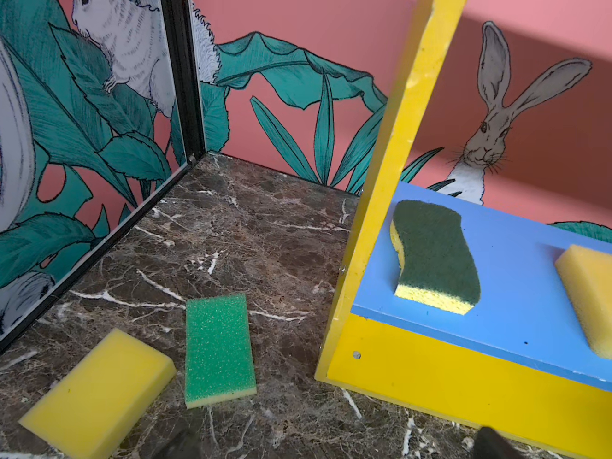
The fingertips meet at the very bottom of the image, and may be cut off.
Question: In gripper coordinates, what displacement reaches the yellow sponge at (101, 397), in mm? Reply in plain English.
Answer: Using the gripper's own axes, the move from the fingertips to the yellow sponge at (101, 397) is 206 mm to the left, 136 mm down and 142 mm forward.

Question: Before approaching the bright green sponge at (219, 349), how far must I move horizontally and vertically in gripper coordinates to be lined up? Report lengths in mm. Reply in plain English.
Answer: The gripper should go 121 mm to the left and 140 mm down.

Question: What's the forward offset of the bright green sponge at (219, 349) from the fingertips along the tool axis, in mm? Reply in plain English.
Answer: 207 mm in the pointing direction.

